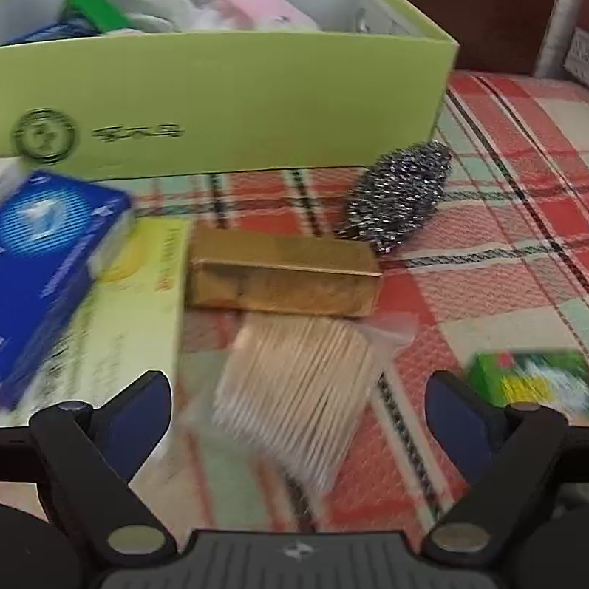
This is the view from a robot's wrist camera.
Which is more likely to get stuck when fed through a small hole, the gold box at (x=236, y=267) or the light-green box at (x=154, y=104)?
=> The light-green box
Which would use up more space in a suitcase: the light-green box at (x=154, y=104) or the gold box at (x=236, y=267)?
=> The light-green box
